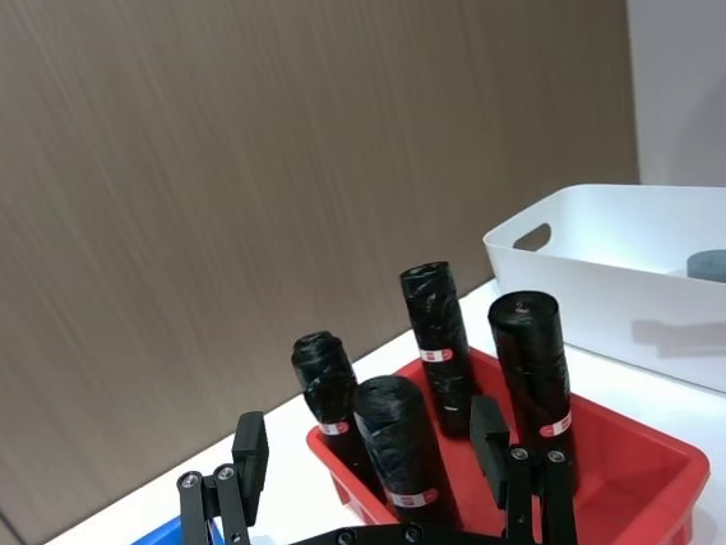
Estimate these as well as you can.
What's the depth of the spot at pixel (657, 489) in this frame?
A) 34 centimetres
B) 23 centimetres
A
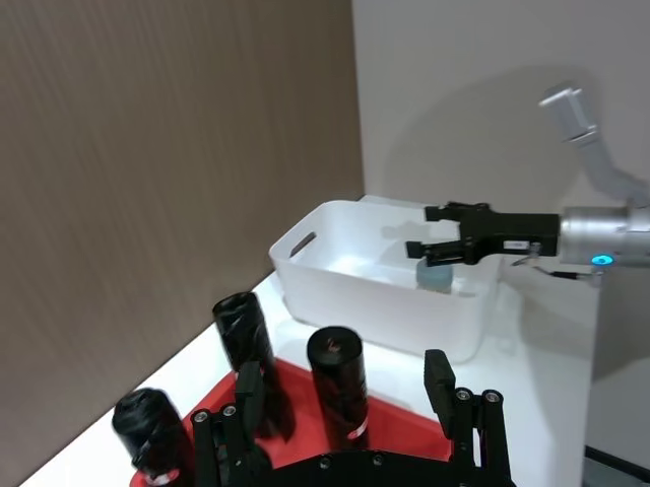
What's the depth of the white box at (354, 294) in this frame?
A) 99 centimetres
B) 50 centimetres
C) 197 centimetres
B
